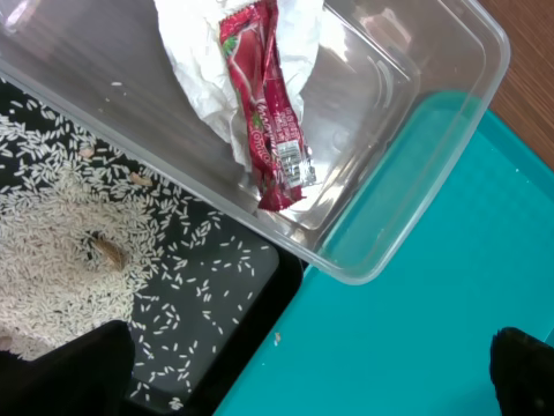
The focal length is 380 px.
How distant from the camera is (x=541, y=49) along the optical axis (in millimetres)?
343

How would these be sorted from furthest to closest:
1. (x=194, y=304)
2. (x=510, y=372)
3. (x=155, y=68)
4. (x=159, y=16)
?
(x=194, y=304)
(x=155, y=68)
(x=159, y=16)
(x=510, y=372)

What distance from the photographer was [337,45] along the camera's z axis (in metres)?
0.30

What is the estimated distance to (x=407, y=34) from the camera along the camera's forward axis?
280mm

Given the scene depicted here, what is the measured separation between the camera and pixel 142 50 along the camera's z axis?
27.6 centimetres

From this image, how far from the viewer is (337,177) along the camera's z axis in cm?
31.2

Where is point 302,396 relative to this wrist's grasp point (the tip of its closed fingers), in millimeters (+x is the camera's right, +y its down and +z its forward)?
(15, 136, 241)

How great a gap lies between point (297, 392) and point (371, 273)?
0.18 metres

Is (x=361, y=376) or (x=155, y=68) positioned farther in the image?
(x=361, y=376)

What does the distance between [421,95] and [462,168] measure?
0.08 meters

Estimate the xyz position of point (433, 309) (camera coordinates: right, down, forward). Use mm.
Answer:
(152, 98, 349)

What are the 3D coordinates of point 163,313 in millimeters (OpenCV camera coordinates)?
(-88, 83, 303)

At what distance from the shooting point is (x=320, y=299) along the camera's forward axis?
0.33 meters

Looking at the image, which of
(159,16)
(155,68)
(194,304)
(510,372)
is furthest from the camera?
(194,304)

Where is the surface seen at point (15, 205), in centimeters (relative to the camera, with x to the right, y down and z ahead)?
(-17.8, -0.2, 27.5)

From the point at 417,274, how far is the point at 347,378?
116 mm

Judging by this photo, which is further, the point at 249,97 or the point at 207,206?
the point at 207,206

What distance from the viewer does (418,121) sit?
0.30 meters

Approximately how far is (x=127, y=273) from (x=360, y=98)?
0.23 metres

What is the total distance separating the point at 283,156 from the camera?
271 millimetres

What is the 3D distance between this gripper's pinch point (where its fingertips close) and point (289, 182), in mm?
186

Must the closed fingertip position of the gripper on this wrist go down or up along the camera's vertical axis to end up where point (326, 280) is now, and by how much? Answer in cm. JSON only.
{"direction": "down", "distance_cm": 2.9}

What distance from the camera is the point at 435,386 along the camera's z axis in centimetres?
36.1

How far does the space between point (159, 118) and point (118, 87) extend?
0.111ft

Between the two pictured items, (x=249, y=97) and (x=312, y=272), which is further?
(x=312, y=272)

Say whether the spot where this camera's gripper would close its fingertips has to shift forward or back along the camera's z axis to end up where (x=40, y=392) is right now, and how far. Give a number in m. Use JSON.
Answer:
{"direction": "back", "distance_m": 0.026}
